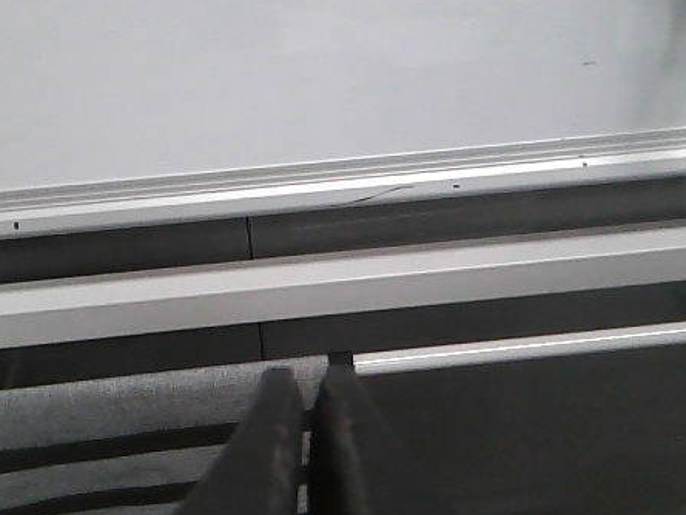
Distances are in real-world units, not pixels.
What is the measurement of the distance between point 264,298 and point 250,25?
0.117 m

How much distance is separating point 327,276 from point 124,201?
89mm

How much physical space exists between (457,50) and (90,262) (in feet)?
0.551

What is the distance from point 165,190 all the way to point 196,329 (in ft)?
0.236

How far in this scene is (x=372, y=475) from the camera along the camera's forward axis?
0.084m

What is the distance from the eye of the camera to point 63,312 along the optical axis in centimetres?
30.8

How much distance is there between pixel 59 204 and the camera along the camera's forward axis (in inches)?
11.23

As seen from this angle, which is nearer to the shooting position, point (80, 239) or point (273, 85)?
point (273, 85)

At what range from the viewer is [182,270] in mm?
317

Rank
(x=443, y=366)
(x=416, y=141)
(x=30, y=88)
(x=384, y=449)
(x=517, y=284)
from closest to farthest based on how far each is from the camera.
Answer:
(x=384, y=449)
(x=30, y=88)
(x=416, y=141)
(x=517, y=284)
(x=443, y=366)

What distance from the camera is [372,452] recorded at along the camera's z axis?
0.089m

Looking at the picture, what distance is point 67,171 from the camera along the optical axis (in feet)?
0.907

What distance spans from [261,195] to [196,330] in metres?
0.077

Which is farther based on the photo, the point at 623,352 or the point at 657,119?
the point at 623,352

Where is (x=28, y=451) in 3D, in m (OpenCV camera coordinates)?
(-0.147, 0.090, 0.358)

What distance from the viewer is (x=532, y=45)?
0.877 ft

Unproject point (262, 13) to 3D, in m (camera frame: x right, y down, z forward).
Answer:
(-0.027, -0.082, 0.249)

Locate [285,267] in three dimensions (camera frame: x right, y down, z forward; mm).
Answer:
(-24, 4, 320)

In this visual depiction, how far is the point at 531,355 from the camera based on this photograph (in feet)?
1.196

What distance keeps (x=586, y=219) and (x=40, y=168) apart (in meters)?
0.220

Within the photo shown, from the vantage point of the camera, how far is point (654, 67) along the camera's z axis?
27.9cm

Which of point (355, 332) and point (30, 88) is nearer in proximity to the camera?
point (30, 88)

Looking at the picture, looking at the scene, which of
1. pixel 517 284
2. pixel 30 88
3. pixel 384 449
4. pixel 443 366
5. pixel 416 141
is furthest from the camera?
pixel 443 366
